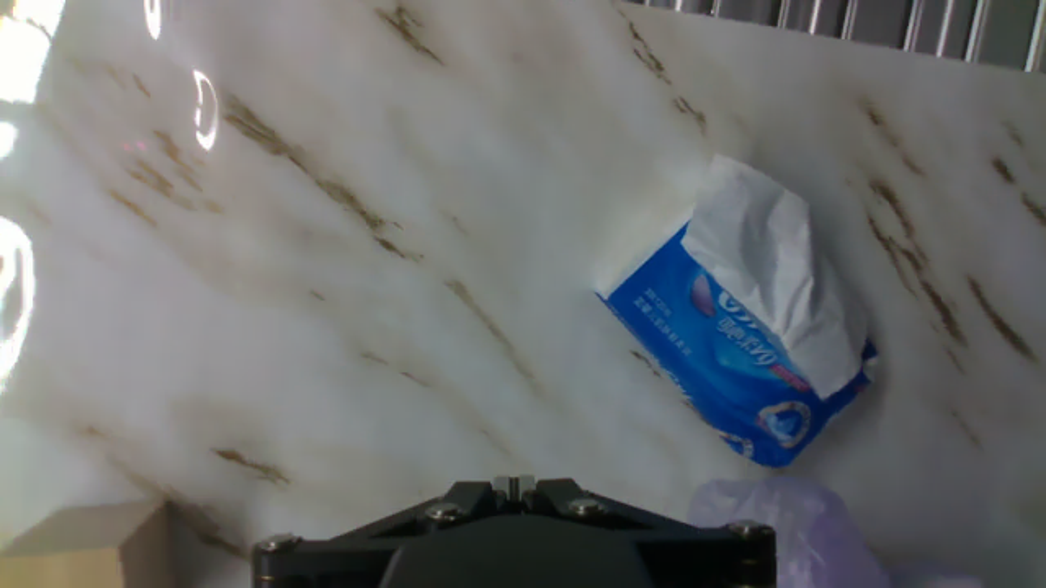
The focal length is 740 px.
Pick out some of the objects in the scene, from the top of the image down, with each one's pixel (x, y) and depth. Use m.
1. blue tissue pack: [731, 368], 0.385 m
2. cardboard box: [126, 544], 0.360 m
3. purple plastic bag: [819, 546], 0.292 m

